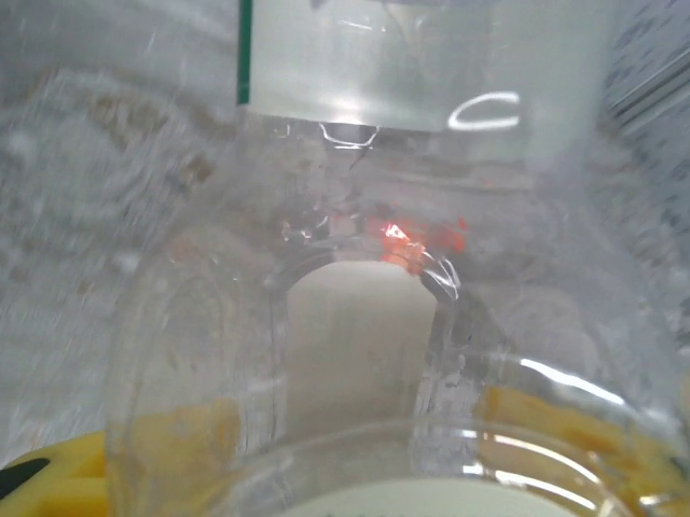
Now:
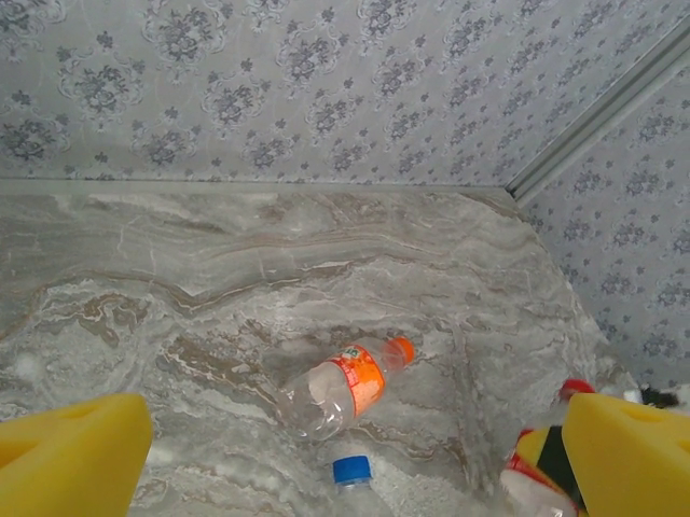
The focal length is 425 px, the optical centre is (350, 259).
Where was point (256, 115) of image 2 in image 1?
out of view
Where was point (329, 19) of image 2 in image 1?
out of view
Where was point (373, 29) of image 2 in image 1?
out of view
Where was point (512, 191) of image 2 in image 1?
[618, 114]
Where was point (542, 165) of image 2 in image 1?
[667, 83]
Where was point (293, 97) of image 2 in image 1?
out of view
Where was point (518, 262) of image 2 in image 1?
[608, 188]
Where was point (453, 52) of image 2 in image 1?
out of view
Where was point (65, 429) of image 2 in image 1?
on the gripper
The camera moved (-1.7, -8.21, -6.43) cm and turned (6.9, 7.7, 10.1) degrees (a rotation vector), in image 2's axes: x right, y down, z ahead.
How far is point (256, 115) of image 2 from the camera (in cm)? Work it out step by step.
Match in image 1: out of view, so can't triangulate
Depth by eye ≈ 45.0 cm
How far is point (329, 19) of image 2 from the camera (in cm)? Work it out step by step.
Match in image 1: out of view, so can't triangulate
Depth by eye ≈ 38.6 cm
